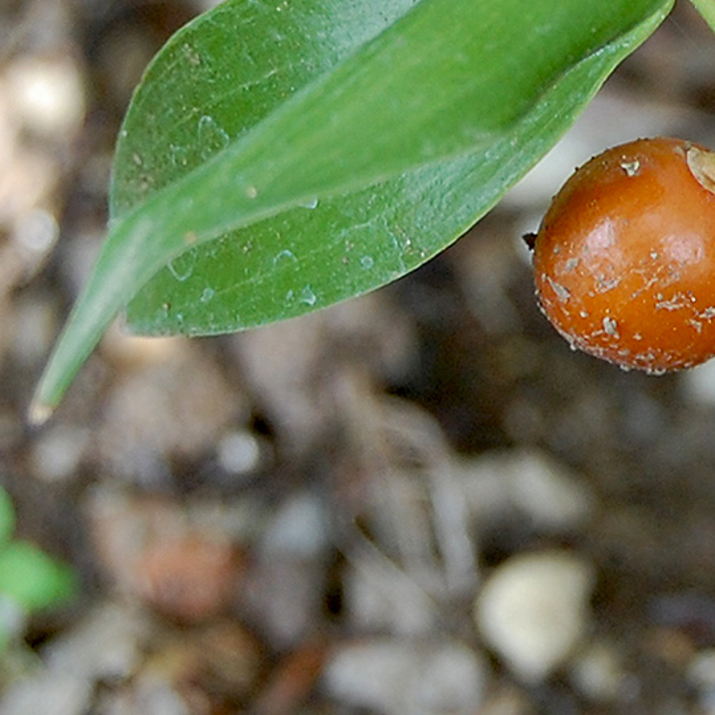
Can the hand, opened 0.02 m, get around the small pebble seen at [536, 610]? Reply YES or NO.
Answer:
YES
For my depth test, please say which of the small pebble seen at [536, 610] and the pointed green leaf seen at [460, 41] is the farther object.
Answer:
The small pebble
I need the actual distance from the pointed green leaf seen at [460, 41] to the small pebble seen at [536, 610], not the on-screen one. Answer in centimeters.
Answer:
12.1 cm
